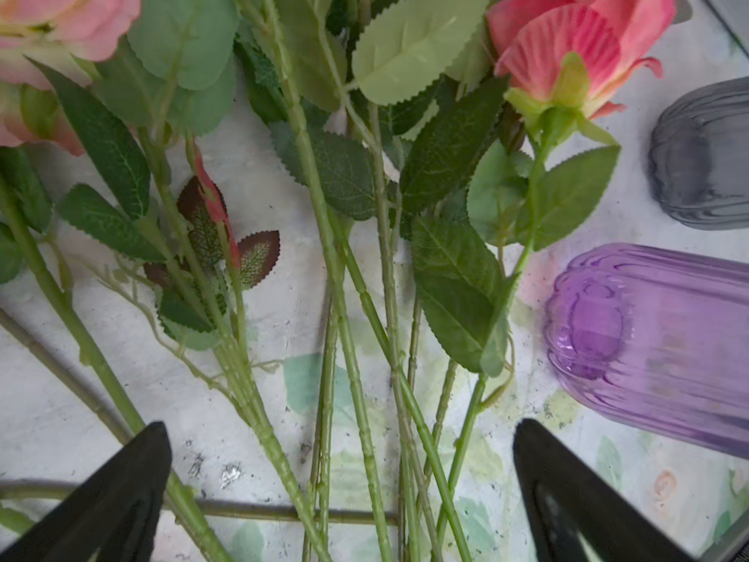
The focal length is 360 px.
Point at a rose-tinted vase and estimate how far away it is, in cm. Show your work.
Pixel: (723, 355)
Endpoints: (701, 444), (740, 264)
Size in the image = sqrt((740 - 701)^2 + (444 - 264)^2) = 184 px
Actual size: about 8.8 cm
Distance from the camera = focal length * actual size / size in the image = 360 * 8.8 / 184 = 17.2 cm
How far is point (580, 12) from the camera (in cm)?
14.4
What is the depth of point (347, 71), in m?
0.134
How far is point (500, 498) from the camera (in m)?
0.233
